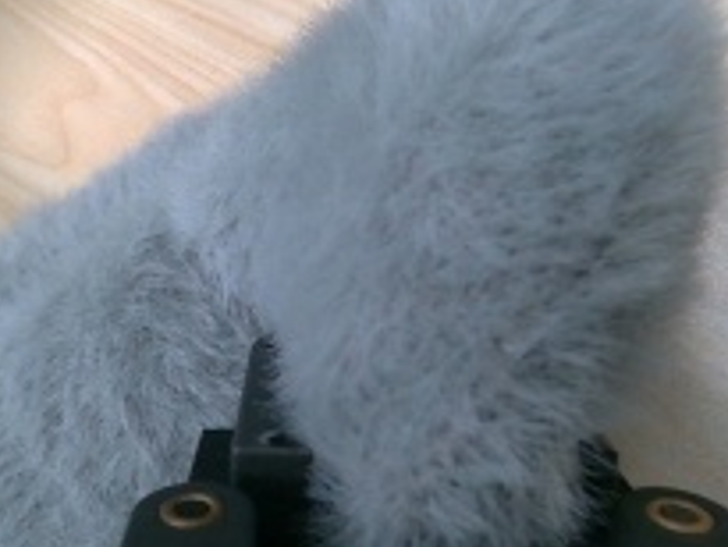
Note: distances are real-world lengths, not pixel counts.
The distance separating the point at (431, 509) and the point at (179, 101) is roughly 15.4 cm.
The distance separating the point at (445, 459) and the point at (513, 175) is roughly 2.9 cm.
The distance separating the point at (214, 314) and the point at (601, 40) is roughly 6.9 cm.
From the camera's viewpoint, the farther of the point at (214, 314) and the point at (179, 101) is the point at (179, 101).
